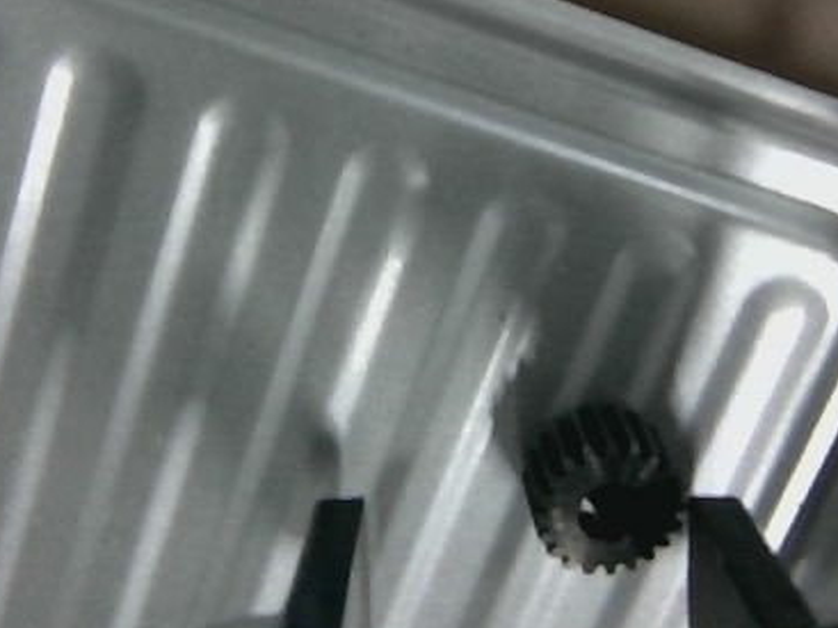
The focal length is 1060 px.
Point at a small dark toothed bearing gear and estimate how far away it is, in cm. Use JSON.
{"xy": [603, 485], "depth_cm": 14.3}
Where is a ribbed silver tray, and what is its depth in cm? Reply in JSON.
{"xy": [160, 208], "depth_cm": 14.4}
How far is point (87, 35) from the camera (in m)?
0.138
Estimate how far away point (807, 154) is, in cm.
14.3
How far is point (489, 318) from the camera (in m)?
0.150
